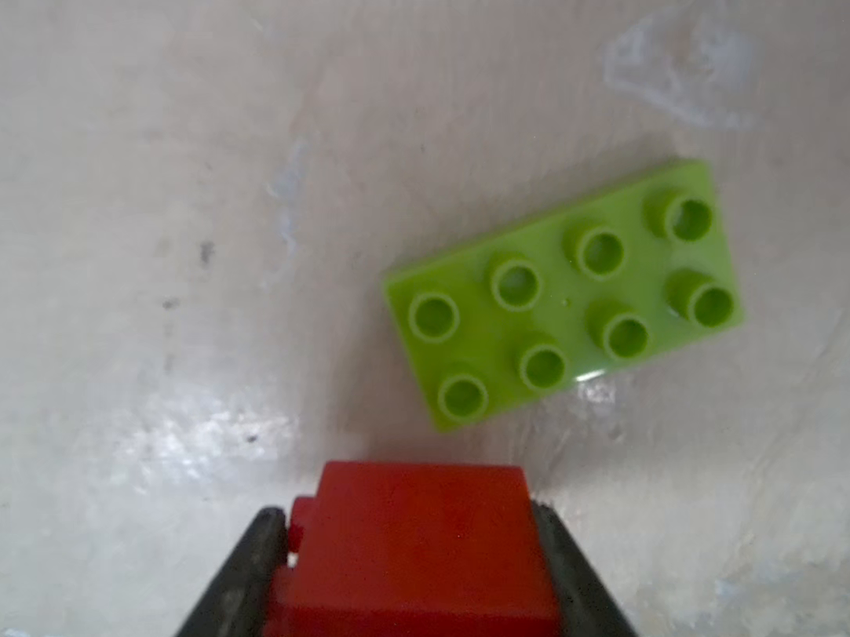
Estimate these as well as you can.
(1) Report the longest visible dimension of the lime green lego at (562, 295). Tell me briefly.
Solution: That's around 6.3 cm.
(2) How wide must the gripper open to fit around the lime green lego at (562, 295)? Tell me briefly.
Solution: Just about 3.1 cm.
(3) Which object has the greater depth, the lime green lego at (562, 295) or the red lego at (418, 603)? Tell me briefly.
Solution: Probably the lime green lego.
